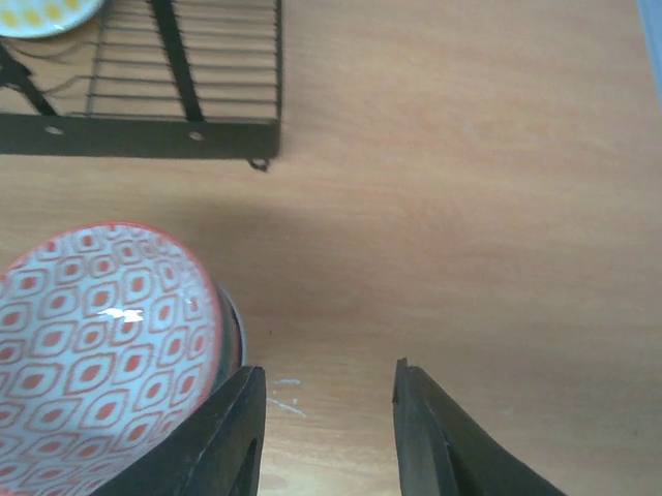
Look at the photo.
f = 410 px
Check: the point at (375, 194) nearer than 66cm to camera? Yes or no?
yes
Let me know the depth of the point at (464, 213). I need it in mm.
I'd say 357mm.
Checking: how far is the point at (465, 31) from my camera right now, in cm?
The point at (465, 31) sits about 42.9cm away.
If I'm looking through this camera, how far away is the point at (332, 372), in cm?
About 29.9cm.
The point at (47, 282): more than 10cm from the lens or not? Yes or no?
yes
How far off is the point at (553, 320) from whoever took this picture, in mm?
I'd say 335mm.
